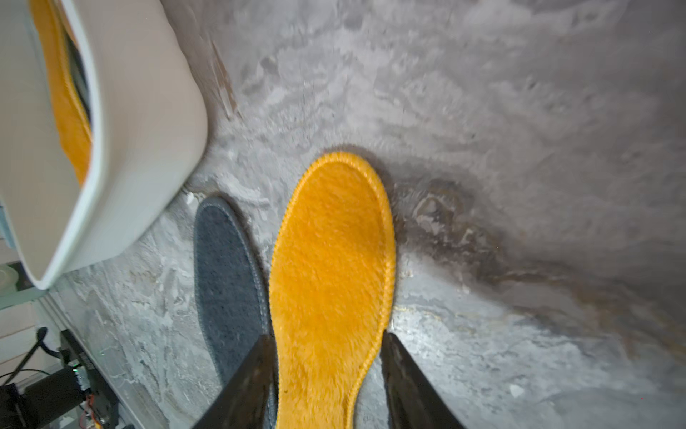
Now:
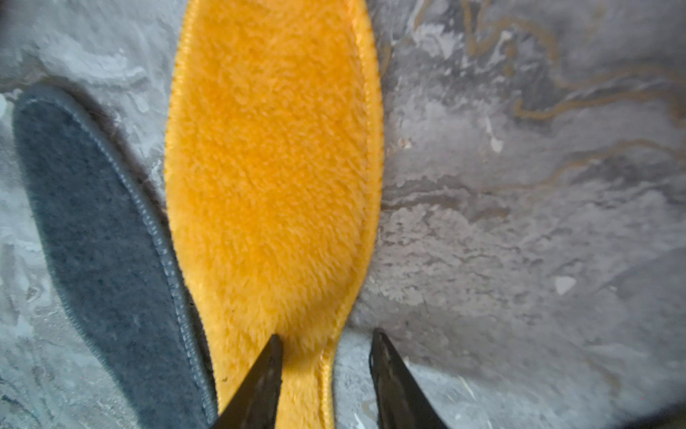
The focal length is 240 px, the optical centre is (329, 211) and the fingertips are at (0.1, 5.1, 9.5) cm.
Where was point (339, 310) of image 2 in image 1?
[361, 366]
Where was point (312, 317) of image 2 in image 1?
[343, 367]
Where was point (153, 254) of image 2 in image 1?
[256, 300]
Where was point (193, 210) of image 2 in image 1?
[284, 285]
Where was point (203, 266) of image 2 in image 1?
[284, 317]
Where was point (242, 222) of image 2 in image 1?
[310, 298]
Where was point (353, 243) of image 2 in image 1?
[372, 328]
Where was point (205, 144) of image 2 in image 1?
[296, 252]
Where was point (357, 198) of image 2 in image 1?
[376, 303]
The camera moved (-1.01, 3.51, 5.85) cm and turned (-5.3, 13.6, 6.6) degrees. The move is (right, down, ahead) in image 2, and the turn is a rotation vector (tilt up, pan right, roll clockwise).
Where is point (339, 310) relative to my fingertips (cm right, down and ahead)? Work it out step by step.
Match in image 1: (361, 366)
Lens distortion: small, but non-square pixels can throw off triangulation
Depth ≈ 8.7 cm
Right of the camera ≈ 0.4 cm
Down from the camera ≈ 3.3 cm
From the fingertips = (right, down, depth) − fingertips = (0.4, 3.3, 8.7) − (0.1, 5.1, 9.5) = (0.3, -1.8, -0.8) cm
Would the fingertips close on that exact spot? no
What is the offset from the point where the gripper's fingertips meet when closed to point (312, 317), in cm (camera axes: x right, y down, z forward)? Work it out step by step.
Match in image 1: (343, 367)
Lens distortion: small, but non-square pixels can throw off triangulation
Depth ≈ 9.0 cm
Right of the camera ≈ -0.6 cm
Down from the camera ≈ 3.7 cm
From the fingertips = (right, down, depth) − fingertips = (-0.6, 3.7, 9.0) − (0.1, 5.1, 9.5) = (-0.7, -1.4, -0.5) cm
Would the fingertips close on that exact spot? maybe
